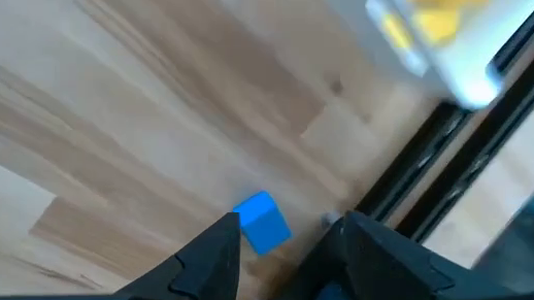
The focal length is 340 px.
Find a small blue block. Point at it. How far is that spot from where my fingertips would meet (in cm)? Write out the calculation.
Where the fingertips would meet: pixel (295, 225), depth ≈ 10.9 cm
Small blue block: pixel (265, 229), depth ≈ 25.2 cm
Ahead = object depth - fingertip depth = 25.2 - 10.9 = 14.3 cm
Right of the fingertips ≈ -0.9 cm
Down from the fingertips ≈ 2.7 cm
Total distance = sqrt(ahead^2 + right^2 + down^2) = sqrt(14.3^2 + (-0.9)^2 + 2.7^2) = 14.6 cm
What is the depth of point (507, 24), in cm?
23.9
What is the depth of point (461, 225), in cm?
36.6
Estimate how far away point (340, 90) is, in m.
0.27
